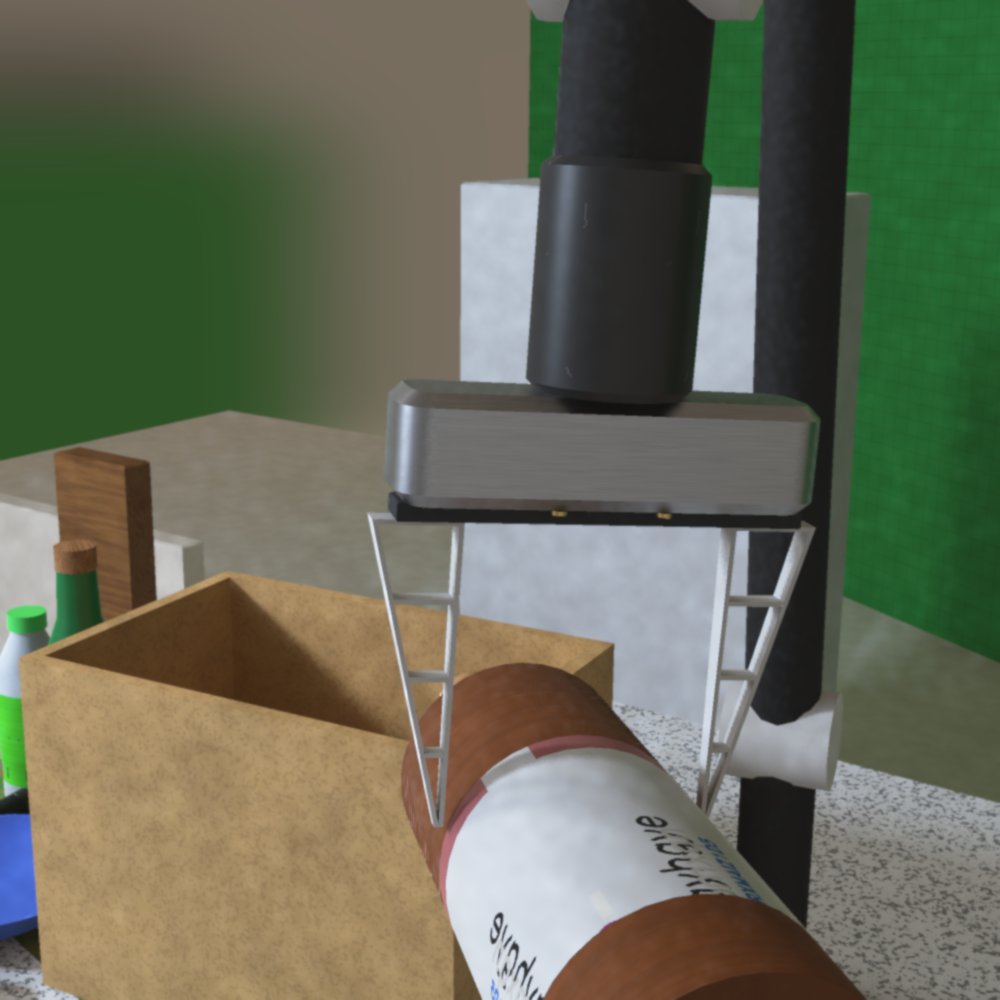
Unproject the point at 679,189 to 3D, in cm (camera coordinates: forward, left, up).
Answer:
(44.4, -5.2, 9.0)

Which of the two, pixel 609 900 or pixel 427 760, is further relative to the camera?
pixel 427 760

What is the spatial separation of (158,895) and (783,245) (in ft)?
1.694

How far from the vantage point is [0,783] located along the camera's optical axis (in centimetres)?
124.9

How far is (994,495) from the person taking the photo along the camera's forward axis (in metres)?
4.125

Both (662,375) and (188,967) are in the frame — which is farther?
(188,967)

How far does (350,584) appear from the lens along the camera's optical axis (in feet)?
15.731

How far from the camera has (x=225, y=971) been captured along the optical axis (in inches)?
34.98

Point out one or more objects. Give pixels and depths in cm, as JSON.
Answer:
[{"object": "bottle", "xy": [592, 859], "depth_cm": 41.7}]

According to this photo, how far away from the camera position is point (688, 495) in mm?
471

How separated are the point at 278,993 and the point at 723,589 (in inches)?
19.41

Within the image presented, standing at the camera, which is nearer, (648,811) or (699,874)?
(699,874)

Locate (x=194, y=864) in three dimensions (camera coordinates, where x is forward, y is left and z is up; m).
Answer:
(0.881, 0.176, -0.210)

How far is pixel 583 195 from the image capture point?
0.445 m

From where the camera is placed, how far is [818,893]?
3.575ft

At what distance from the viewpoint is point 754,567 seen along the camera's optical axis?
2.833 ft

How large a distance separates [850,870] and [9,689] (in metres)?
0.655

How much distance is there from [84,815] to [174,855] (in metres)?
0.069
